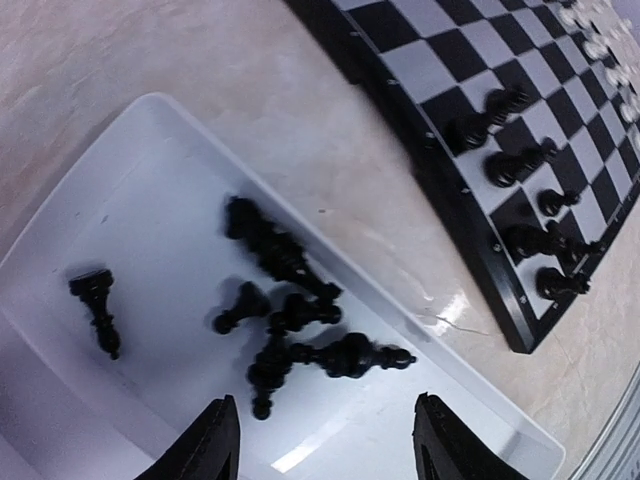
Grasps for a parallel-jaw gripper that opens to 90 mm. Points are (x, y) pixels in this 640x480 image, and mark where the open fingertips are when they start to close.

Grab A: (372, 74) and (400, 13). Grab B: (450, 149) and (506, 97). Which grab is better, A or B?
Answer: B

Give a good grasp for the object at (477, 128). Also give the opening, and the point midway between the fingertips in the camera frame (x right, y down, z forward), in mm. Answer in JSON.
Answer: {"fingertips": [[466, 157], [483, 83]], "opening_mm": 46, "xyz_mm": [73, -58, 149]}

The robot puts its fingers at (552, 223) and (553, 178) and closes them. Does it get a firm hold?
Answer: Yes

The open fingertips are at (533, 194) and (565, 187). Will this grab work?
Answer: Yes

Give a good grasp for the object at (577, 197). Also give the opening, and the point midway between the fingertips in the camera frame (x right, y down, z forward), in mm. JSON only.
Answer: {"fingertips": [[531, 171], [573, 229]], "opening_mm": 45, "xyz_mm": [128, -22, 165]}

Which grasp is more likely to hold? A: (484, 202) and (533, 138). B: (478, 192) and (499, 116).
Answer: A

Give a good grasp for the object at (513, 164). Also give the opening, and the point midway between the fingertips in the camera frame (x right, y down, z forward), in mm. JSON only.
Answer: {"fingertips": [[494, 196], [522, 137]], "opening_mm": 43, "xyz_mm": [93, -37, 154]}

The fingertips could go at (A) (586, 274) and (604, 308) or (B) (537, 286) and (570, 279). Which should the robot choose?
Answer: B

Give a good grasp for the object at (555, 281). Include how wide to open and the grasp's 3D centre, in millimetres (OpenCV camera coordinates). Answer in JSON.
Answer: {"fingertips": [[529, 316], [577, 256]], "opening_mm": 52, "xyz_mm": [124, 23, 158]}

